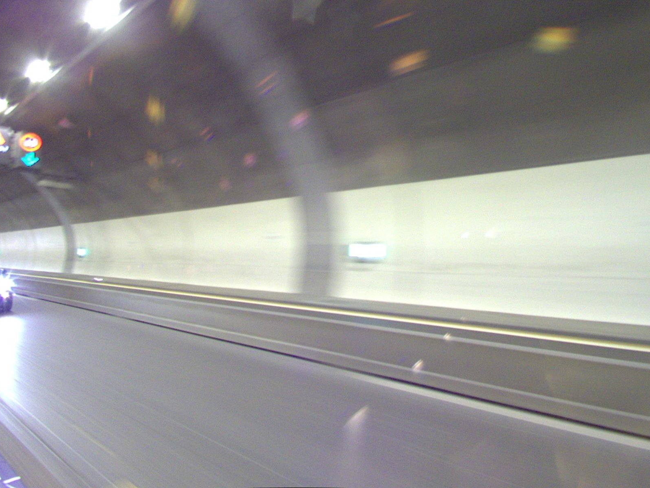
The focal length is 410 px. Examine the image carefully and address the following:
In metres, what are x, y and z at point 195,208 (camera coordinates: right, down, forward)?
(-5.15, -1.38, 15.77)

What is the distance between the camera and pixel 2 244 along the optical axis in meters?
34.4

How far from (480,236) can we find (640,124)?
3347mm

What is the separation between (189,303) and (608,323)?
30.7 feet

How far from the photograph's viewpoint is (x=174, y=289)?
46.6 feet

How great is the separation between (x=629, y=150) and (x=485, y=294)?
3634 mm

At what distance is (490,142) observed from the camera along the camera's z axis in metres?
8.77

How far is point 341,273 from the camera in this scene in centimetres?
1161

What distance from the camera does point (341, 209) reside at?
1158cm

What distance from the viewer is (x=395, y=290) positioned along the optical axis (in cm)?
1046

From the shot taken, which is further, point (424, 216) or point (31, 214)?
point (31, 214)

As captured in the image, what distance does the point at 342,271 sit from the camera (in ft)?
38.1

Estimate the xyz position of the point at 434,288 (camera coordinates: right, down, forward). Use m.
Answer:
(2.59, 1.04, 9.86)

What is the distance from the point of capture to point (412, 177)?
398 inches

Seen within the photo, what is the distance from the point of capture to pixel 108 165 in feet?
57.3

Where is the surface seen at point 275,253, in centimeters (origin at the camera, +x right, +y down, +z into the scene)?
(-165, 30, 1333)

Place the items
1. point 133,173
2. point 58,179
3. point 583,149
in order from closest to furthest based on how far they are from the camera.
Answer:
1. point 583,149
2. point 133,173
3. point 58,179

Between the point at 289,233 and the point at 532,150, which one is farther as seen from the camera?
the point at 289,233

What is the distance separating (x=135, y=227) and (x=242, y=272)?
26.9ft

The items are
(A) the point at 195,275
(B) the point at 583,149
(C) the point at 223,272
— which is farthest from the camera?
(A) the point at 195,275

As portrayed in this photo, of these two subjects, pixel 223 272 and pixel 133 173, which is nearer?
pixel 223 272

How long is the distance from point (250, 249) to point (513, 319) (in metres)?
8.79

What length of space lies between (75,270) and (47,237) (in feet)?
19.2
